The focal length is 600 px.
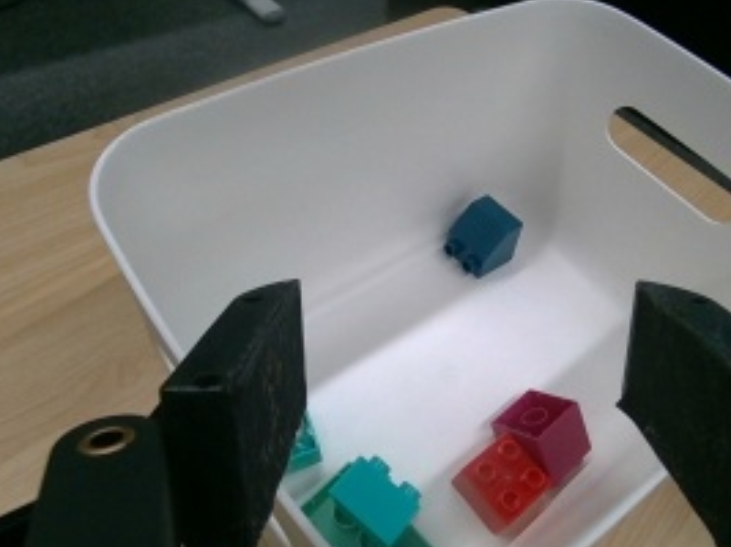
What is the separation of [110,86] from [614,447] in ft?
4.838

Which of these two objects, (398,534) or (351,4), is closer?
(398,534)

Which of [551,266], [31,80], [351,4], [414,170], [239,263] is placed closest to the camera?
[239,263]

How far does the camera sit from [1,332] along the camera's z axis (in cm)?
31.3

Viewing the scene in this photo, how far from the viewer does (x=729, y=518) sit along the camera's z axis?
0.070 metres

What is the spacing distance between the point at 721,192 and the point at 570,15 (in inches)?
9.00

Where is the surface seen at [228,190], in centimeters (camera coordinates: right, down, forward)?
(-5.4, -3.3, 24.2)

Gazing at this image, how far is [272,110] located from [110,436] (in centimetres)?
17.8

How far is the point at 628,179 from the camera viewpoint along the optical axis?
31.5cm

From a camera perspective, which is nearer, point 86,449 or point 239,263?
point 86,449

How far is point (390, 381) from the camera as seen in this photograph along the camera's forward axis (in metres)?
0.310

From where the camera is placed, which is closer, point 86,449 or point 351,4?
point 86,449

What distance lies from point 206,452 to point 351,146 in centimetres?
21.7

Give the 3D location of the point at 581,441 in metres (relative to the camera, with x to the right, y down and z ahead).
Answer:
(0.105, 0.082, 0.279)

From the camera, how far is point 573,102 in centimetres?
32.0

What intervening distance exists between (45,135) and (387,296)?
125.7cm

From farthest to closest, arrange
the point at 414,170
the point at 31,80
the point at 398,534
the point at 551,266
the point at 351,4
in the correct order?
the point at 351,4 > the point at 31,80 > the point at 551,266 > the point at 414,170 > the point at 398,534

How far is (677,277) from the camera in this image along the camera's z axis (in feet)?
1.026

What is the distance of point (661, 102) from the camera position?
28.3 cm

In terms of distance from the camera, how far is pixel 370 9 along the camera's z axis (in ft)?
5.964

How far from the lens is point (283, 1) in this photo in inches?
70.02

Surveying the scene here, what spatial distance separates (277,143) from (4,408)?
0.184 metres

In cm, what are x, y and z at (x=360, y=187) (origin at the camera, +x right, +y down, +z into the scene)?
(-0.2, -4.2, 29.7)
